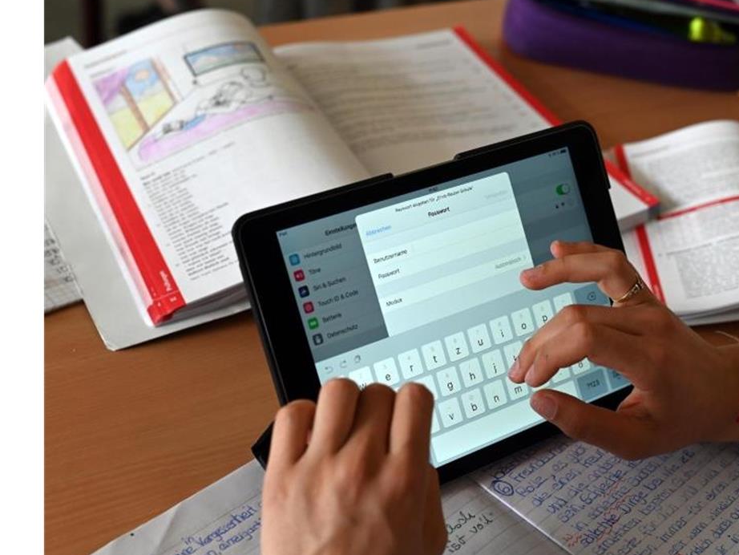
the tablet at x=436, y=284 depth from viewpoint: 90.8 centimeters.
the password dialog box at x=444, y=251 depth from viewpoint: 90.9 centimeters.
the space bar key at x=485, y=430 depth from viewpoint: 92.5 centimeters.
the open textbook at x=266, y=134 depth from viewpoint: 110.2 centimeters.
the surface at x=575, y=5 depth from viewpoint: 135.9 centimeters.
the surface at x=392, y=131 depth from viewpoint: 120.9 centimeters.
